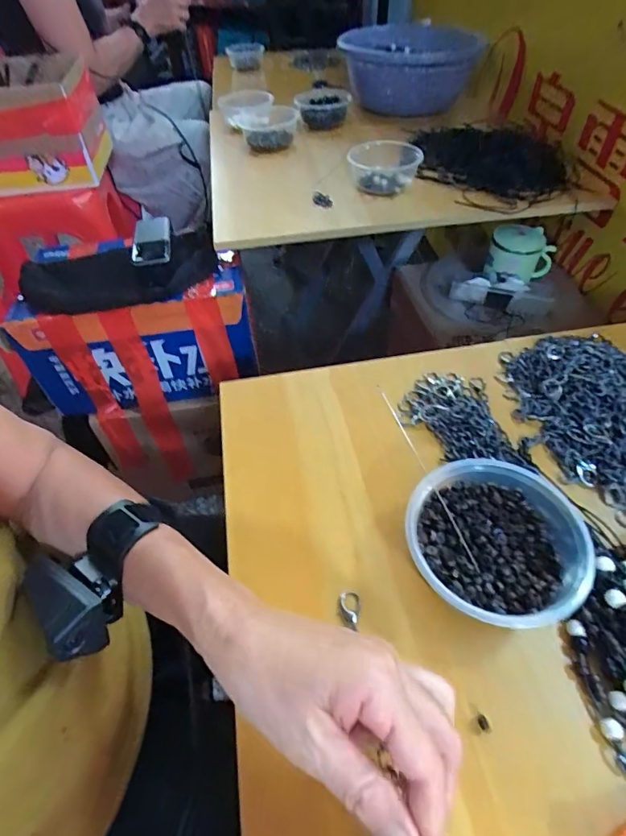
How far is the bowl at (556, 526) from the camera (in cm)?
30.8
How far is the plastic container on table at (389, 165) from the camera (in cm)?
72.4
